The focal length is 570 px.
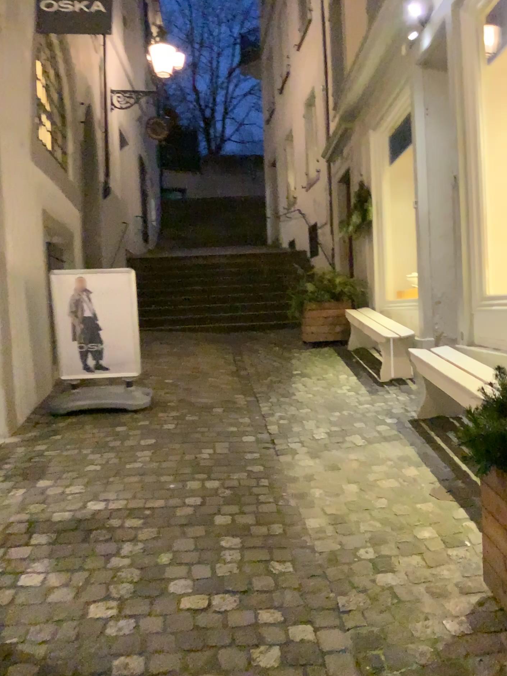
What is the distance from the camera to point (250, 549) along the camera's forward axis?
2449 mm

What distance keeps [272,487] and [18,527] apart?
126cm

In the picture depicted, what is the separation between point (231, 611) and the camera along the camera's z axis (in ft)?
6.66

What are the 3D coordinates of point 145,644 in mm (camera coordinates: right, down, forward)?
(-347, 981, 1851)

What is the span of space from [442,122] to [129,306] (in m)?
2.90

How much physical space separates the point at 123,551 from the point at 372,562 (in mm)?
1018

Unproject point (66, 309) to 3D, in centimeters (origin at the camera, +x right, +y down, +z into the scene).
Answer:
(-149, -23, 457)

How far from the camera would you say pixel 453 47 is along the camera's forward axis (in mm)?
3884

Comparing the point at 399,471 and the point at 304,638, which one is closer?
the point at 304,638

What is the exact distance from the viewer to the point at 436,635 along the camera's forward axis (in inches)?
72.8

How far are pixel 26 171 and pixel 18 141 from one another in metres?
0.27

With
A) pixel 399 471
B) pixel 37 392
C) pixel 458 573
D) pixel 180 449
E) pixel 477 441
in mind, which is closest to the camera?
pixel 477 441

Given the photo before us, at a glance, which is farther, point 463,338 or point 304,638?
point 463,338

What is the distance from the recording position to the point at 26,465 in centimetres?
339

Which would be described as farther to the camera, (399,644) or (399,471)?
(399,471)

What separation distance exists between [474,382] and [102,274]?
2.90m

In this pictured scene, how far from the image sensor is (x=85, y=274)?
454 centimetres

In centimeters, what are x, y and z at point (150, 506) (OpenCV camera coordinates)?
(-51, 83, 283)

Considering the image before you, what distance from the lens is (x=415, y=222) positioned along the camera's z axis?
4953 millimetres

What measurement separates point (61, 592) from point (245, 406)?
2.63 m

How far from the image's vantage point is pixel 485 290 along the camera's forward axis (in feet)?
12.3

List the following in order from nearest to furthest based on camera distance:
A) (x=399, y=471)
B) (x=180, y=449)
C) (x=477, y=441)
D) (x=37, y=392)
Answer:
1. (x=477, y=441)
2. (x=399, y=471)
3. (x=180, y=449)
4. (x=37, y=392)

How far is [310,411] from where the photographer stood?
4.39 m
